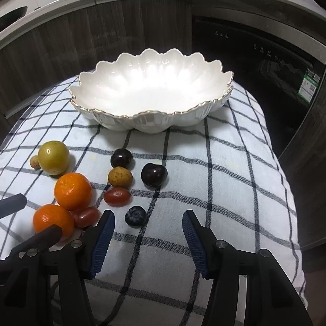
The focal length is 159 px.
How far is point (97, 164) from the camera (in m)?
0.210
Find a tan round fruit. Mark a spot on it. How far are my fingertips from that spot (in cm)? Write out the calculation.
Where the fingertips would meet: at (149, 215), depth ≈ 12.9 cm
Tan round fruit: at (120, 177), depth ≈ 17.0 cm
Forward = object depth - fingertip depth = 17.0 - 12.9 = 4.1 cm
Right of the fingertips ≈ -3.2 cm
Down from the fingertips ≈ -3.0 cm
Distance = √(forward² + right² + down²) = √(4.1² + (-3.2)² + (-3.0)²) = 6.0 cm
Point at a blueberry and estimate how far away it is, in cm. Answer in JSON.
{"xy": [136, 216], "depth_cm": 15.1}
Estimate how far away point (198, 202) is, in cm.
16.4
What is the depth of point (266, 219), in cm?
13.6
